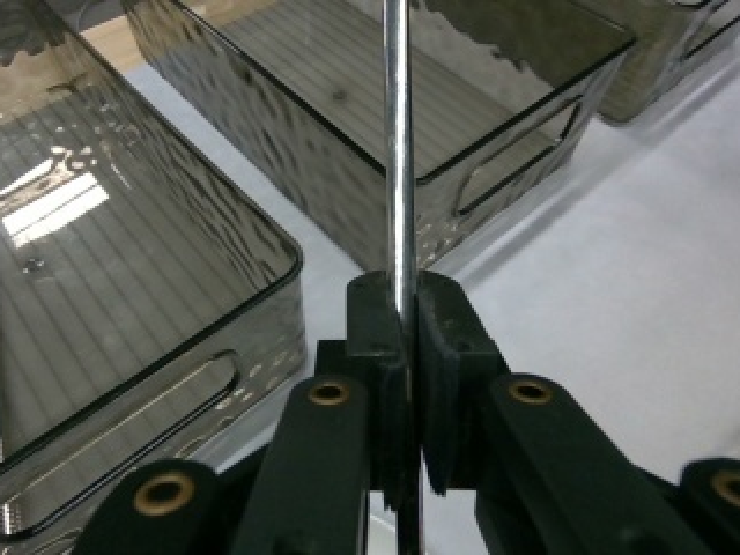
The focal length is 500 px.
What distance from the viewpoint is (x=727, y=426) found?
0.704 ft

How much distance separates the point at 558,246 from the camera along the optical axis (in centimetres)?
26.3

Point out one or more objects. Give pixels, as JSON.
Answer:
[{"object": "thin metal rod", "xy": [398, 149]}]

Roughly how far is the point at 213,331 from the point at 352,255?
113mm

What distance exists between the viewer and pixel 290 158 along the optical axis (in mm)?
240

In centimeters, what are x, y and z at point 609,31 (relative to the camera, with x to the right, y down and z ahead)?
(11.5, -11.8, 24.2)

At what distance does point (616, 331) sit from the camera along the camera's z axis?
0.779 ft

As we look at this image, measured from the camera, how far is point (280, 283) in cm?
15.5

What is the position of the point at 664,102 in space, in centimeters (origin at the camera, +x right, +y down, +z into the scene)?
(19.1, -11.4, 32.9)

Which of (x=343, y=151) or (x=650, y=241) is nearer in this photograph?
(x=343, y=151)

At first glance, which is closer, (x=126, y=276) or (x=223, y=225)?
(x=223, y=225)

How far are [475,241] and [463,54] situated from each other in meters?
0.136

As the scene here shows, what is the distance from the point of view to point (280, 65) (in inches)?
13.11

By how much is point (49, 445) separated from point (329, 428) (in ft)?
0.344

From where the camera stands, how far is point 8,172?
0.896 feet

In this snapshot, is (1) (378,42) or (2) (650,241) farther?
(1) (378,42)

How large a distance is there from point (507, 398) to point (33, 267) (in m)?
0.253

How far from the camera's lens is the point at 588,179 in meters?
0.290
